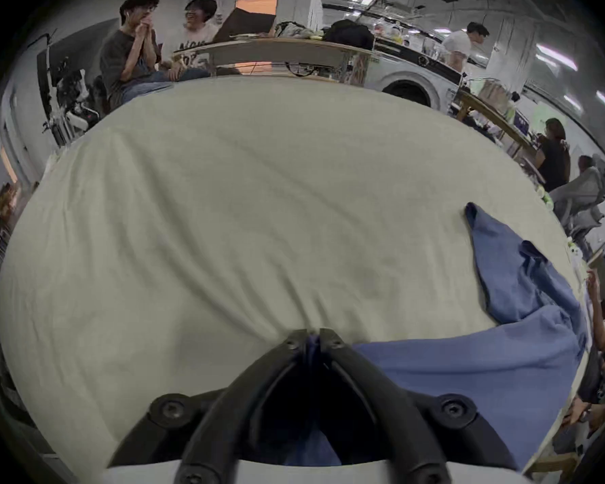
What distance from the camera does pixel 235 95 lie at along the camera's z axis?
0.908 feet

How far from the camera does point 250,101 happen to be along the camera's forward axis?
247 mm

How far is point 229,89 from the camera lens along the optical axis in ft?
1.044

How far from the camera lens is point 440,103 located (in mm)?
781

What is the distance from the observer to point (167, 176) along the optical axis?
13.4cm
